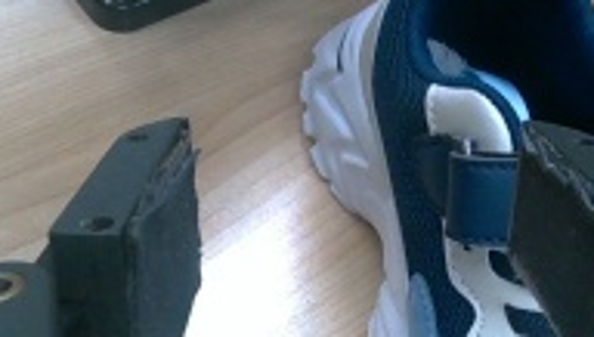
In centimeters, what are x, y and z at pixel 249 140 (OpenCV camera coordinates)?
(-1.8, -1.0, 25.0)

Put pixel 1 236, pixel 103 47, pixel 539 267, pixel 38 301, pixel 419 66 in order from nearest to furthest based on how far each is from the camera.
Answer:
pixel 38 301 → pixel 539 267 → pixel 419 66 → pixel 1 236 → pixel 103 47

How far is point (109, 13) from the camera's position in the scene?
0.26 m

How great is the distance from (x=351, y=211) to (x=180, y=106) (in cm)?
7.5

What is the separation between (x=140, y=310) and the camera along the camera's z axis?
0.258ft

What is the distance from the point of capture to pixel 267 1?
0.955 ft

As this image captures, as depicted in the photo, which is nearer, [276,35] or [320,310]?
[320,310]

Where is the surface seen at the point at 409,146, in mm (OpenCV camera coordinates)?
(30, -6, 179)

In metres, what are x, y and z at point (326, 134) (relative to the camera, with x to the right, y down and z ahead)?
(0.010, -0.012, 0.237)

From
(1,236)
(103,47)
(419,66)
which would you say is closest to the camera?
(419,66)

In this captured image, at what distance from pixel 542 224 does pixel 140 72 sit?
0.19 m

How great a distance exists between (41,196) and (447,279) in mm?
135

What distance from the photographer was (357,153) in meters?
0.22

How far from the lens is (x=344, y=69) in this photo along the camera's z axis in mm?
232

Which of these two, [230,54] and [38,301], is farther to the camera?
[230,54]

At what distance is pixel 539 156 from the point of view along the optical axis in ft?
0.34

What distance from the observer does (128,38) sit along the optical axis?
265 millimetres

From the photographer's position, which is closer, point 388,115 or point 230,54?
point 388,115

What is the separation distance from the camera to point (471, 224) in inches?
5.92

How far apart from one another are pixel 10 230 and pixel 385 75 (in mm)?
127

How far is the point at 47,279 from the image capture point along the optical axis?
75mm

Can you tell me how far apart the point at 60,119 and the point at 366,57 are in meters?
0.11

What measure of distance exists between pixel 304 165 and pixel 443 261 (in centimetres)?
9.0
